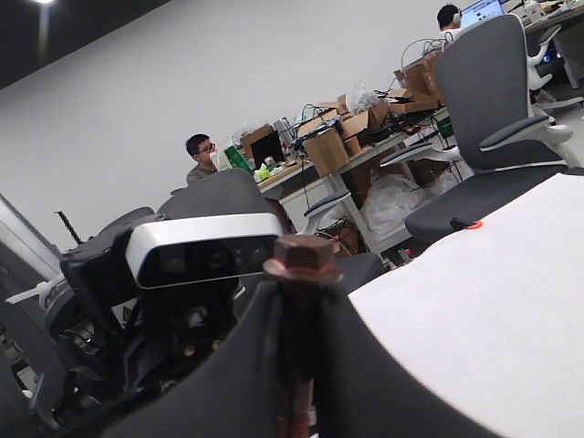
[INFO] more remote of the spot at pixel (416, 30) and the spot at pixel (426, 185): spot at pixel (416, 30)
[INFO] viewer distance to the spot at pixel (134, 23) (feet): 11.6
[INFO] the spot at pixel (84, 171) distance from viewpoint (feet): 12.0
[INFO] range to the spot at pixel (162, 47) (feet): 11.7
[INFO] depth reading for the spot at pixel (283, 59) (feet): 11.9
